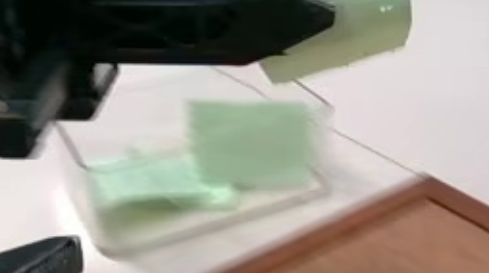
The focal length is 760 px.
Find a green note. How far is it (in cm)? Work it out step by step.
Location: (247, 143)
Endpoints: (191, 144), (312, 144)
Size in the image = 312 - 191 = 121 px
Physical size ≈ 7.1 cm
Depth = focal length × physical size / size in the image = 760 × 7.1 / 121 = 44.6 cm
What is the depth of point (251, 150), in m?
0.439
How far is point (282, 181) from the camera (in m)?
0.452
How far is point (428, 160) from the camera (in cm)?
46.4
